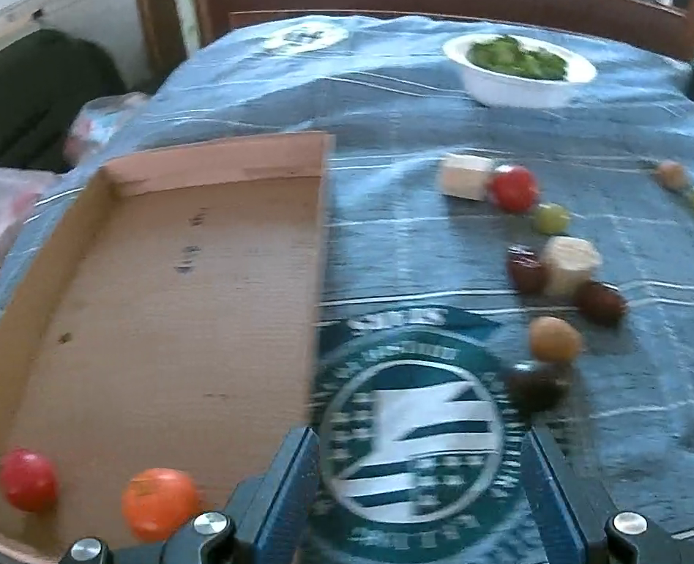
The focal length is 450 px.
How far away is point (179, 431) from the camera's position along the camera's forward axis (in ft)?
0.661

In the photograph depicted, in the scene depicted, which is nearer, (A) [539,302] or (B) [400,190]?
(A) [539,302]

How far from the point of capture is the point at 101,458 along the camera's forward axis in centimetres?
19.3

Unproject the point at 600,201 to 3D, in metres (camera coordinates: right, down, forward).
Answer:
(0.186, -0.064, 0.295)

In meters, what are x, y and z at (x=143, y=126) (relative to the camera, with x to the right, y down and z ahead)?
(-0.228, -0.171, 0.442)

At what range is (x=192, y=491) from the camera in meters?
0.162

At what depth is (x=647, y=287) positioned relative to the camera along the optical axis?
23.3 centimetres

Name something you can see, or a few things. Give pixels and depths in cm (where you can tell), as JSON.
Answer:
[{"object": "red fruit", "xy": [29, 480]}, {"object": "orange fruit", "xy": [159, 502], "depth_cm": 15.0}, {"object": "shallow cardboard box", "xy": [170, 293], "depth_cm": 26.6}]

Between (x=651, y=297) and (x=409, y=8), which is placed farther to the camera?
(x=409, y=8)

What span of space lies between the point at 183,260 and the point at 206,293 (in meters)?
0.039

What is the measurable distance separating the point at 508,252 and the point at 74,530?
0.913ft

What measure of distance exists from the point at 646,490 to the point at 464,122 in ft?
1.061

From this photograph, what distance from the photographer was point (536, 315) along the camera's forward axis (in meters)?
0.230

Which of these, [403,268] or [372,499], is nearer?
[372,499]

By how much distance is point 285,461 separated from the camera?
9.7 cm

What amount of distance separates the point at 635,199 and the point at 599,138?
9.2 centimetres

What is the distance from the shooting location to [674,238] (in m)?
0.262

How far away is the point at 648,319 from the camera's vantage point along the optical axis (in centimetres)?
21.7
